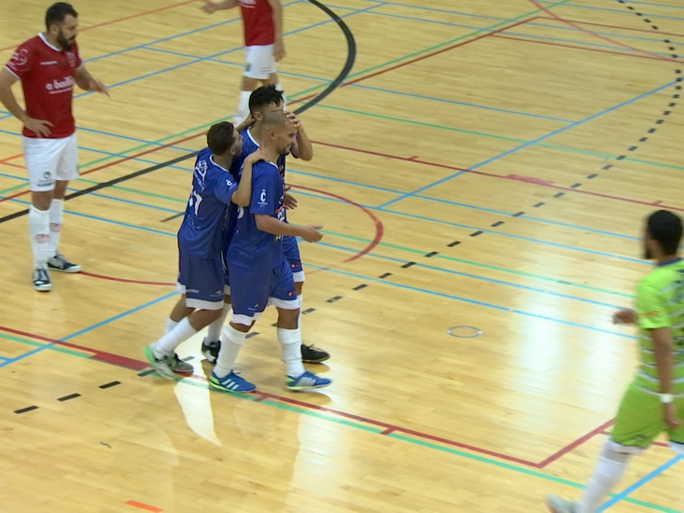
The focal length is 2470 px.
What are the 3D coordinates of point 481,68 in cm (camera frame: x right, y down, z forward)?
(168, -228, 2996)

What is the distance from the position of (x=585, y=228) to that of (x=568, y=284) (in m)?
2.22

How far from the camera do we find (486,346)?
1617 centimetres

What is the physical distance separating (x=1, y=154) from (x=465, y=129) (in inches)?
193

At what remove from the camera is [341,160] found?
77.3 feet

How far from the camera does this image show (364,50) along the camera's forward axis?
31.6 metres

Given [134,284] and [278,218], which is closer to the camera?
[278,218]

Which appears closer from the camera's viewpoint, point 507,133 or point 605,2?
point 507,133

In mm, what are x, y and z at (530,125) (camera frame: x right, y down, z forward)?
(1965, -1367, 25772)

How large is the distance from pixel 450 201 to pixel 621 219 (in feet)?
5.21

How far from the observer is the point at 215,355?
15731 mm

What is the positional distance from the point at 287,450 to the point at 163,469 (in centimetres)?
79

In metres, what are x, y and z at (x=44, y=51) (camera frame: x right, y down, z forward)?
(-2.10, -1.44, 17.43)

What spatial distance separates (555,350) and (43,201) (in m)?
4.18

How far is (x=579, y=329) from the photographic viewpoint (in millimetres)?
16664

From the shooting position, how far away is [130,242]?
19.6 m

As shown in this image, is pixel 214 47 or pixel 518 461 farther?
pixel 214 47

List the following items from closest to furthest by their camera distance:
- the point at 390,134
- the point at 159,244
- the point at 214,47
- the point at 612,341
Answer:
the point at 612,341, the point at 159,244, the point at 390,134, the point at 214,47

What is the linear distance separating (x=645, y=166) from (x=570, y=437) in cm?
984

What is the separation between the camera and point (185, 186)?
22.1m

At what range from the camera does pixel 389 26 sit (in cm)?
3409

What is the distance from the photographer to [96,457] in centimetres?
1335

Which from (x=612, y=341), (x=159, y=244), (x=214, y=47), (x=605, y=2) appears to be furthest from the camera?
(x=605, y=2)
